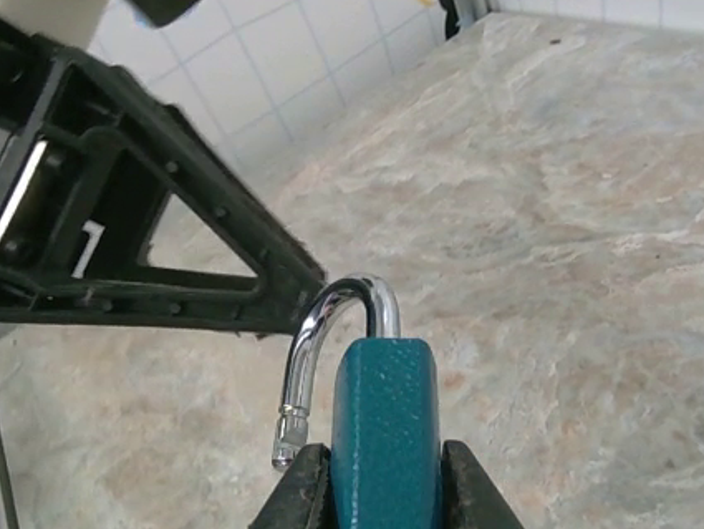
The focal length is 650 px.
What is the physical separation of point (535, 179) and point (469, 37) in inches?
13.14

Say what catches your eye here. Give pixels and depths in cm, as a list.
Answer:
- teal-blue padlock (385, 390): 7.9 cm

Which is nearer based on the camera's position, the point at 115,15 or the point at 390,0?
the point at 115,15

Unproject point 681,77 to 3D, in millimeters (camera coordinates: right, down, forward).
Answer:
(298, -169, 569)

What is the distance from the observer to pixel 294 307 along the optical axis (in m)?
0.16

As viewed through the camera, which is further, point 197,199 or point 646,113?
point 646,113

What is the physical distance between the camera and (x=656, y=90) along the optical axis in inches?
22.33

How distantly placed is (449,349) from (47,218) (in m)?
0.32

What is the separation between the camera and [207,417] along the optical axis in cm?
47.1

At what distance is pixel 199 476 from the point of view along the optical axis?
433 millimetres

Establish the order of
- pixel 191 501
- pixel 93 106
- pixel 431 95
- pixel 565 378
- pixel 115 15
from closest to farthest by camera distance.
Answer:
pixel 93 106 < pixel 565 378 < pixel 191 501 < pixel 115 15 < pixel 431 95

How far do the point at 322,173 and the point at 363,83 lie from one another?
0.714 ft

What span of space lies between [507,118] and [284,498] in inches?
23.34

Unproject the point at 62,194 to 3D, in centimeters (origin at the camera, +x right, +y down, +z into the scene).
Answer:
(-6.8, -1.6, 15.2)

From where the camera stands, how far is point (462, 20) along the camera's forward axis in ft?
2.86

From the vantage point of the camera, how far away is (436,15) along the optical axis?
85.3cm

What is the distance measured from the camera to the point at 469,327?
0.44m

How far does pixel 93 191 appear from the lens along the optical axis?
0.15 m
